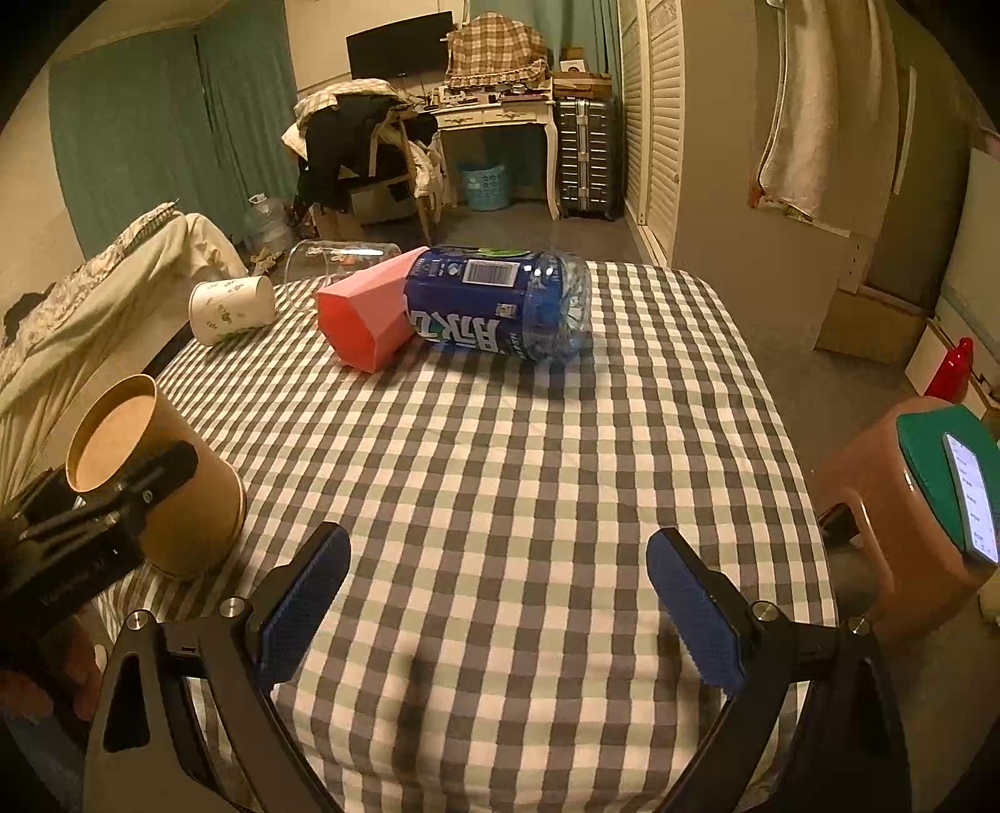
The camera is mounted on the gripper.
**Question:** In this frame rotated by 180 degrees, is the blue bottle near (x=515, y=303) to the right or left of the brown paper cup near (x=192, y=529)?
**Answer:** left

**Question:** With x increasing rightward, is the step dx from the brown paper cup near (x=192, y=529) to the image centre positive?
**Answer:** yes

**Question:** Flicking between left and right images of a stereo camera here, which would appear to jump more: the blue bottle near (x=515, y=303) or the brown paper cup near (x=192, y=529)?
**Answer:** the brown paper cup

